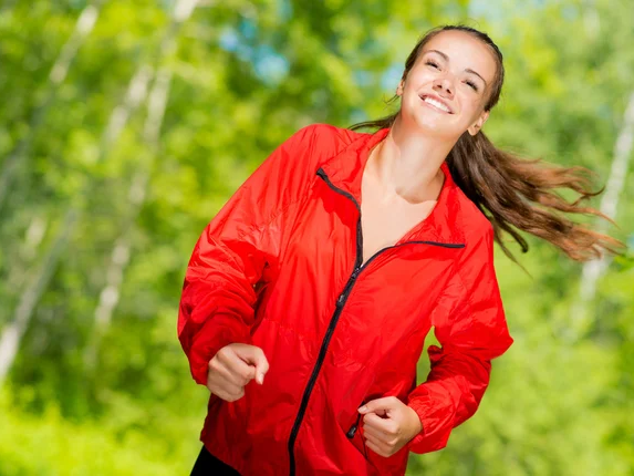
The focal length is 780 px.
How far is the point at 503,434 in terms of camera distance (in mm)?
9871

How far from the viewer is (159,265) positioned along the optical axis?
17.0 meters

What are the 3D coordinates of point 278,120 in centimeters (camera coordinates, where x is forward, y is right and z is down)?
(1065, -53, -162)

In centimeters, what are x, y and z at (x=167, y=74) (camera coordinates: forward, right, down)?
(1350, -260, -284)

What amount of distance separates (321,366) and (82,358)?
52.0 feet

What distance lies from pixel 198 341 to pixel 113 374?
50.4 ft

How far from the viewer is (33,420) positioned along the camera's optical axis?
1223cm

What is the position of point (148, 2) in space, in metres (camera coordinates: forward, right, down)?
(12.52, -2.71, -3.79)

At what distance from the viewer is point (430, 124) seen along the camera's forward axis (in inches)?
72.0

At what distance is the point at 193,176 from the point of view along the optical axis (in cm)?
1295

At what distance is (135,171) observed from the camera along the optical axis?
1486cm

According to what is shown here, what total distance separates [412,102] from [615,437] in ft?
29.7

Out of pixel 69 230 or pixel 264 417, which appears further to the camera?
pixel 69 230

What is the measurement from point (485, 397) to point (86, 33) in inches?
284

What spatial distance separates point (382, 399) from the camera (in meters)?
1.67

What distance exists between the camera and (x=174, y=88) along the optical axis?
16703 millimetres

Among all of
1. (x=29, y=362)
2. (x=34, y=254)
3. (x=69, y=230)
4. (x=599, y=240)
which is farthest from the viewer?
(x=34, y=254)

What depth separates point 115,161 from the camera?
931cm

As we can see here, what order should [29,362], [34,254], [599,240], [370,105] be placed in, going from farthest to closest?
[34,254]
[29,362]
[370,105]
[599,240]

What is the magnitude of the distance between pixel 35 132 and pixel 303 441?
9568 mm

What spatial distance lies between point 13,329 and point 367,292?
1160cm

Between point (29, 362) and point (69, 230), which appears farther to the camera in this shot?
point (29, 362)

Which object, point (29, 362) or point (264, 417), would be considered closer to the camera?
point (264, 417)
